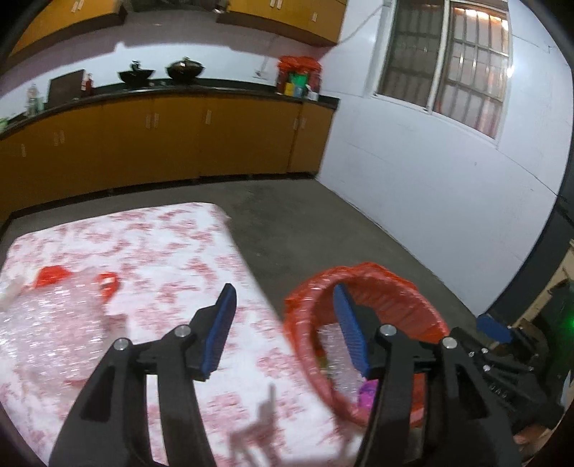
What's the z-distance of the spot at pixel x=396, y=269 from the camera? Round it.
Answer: Depth: 1.24 meters.
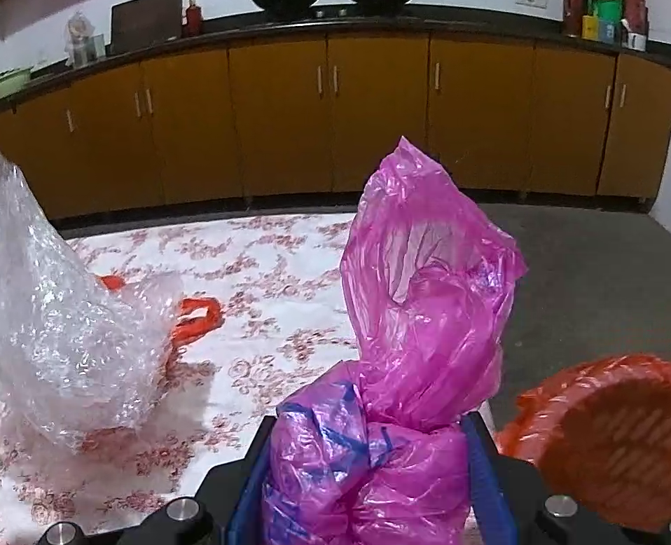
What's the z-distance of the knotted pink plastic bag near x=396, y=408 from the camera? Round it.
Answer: Depth: 0.11 meters.
